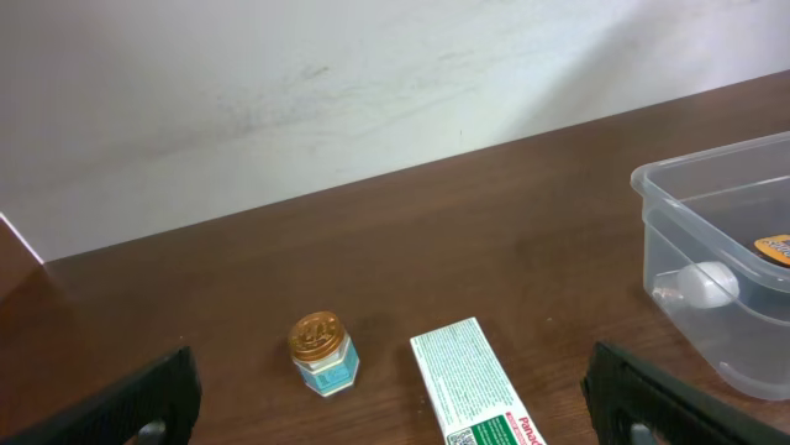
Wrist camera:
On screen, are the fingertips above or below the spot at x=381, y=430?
Above.
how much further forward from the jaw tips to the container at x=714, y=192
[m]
0.190 meters.
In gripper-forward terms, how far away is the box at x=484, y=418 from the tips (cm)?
8.0 centimeters.
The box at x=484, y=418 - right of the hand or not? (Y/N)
Y.
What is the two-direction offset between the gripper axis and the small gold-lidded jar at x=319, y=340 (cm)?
5.3 centimeters left; 12.4 centimeters down.
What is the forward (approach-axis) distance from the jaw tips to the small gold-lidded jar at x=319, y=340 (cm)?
14.4 centimeters.
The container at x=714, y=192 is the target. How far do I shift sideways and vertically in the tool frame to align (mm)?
224 millimeters right; 31 millimeters down.
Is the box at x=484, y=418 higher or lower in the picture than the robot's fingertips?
Lower.
